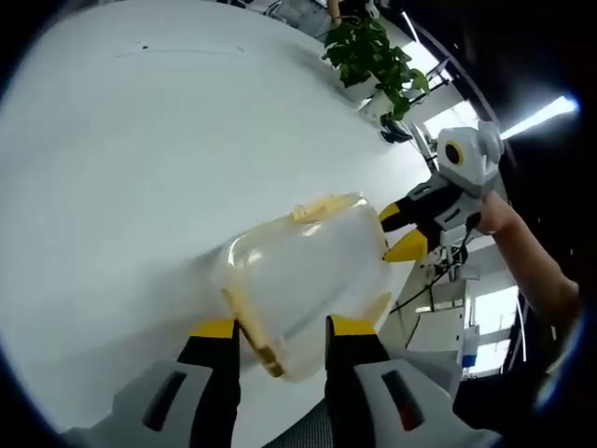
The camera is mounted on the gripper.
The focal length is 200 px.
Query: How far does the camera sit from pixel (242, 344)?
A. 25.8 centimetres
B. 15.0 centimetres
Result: B
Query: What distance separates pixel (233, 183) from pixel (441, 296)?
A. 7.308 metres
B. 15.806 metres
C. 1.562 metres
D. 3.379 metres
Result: D
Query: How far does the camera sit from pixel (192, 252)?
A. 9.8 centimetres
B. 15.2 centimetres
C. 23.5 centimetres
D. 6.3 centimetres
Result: B
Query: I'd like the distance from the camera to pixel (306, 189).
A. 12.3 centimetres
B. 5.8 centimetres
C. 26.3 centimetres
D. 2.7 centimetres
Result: C
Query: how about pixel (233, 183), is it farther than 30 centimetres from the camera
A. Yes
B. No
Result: B
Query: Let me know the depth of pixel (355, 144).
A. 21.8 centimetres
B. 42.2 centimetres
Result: B
